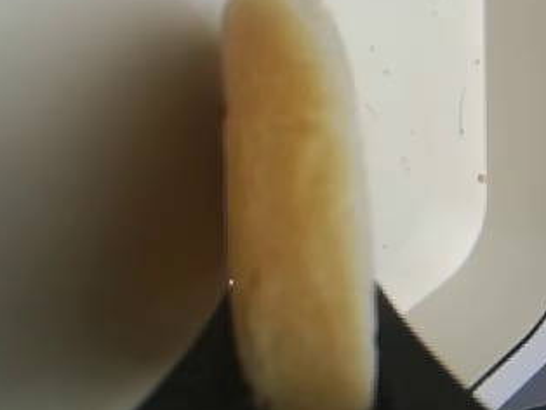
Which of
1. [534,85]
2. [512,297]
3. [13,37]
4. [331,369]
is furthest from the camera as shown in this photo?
[512,297]

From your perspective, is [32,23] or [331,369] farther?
[32,23]

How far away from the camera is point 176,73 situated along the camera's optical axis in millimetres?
151

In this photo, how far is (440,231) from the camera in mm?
227

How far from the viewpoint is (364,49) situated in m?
0.18

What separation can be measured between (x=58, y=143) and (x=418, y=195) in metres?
0.10

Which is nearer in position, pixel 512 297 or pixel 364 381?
pixel 364 381

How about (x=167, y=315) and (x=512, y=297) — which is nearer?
(x=167, y=315)

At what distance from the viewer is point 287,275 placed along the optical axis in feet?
0.27

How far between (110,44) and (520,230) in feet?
0.45

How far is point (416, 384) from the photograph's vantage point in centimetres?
8.7

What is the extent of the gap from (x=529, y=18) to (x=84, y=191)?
118 millimetres

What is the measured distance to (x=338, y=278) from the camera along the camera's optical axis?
0.08 meters

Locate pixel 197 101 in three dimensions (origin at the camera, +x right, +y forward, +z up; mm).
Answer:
(-14, 156, 19)

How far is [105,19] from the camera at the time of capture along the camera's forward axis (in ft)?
0.45

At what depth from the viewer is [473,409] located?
8.3cm

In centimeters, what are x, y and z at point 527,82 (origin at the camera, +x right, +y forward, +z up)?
(6.4, 21.2, 3.1)

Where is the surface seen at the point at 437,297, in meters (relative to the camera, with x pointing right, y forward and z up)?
(0.045, 0.232, -0.025)

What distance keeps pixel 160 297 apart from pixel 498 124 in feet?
0.35

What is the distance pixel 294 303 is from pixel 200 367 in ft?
0.05

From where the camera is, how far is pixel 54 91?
136 mm

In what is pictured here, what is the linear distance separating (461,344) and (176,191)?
99mm

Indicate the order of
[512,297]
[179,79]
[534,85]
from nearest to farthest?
[179,79], [534,85], [512,297]
